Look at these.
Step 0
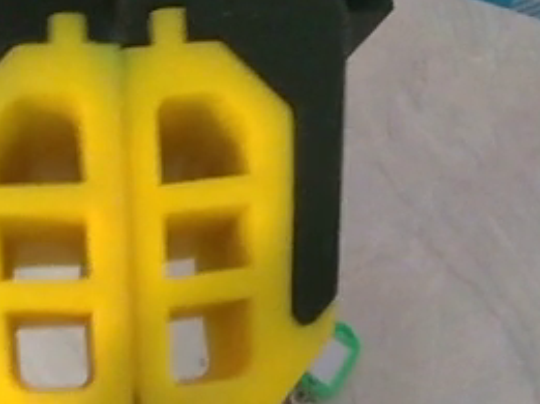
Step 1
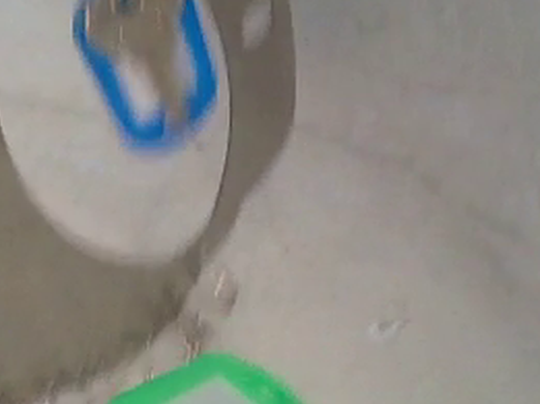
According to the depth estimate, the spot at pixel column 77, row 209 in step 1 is 0.28 m from the camera.
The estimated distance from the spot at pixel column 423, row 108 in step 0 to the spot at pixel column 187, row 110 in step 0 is 0.47 m.
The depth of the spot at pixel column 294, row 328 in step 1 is 0.25 m.
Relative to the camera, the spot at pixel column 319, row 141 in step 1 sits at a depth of 0.27 m.
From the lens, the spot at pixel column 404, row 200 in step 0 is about 0.48 m away.
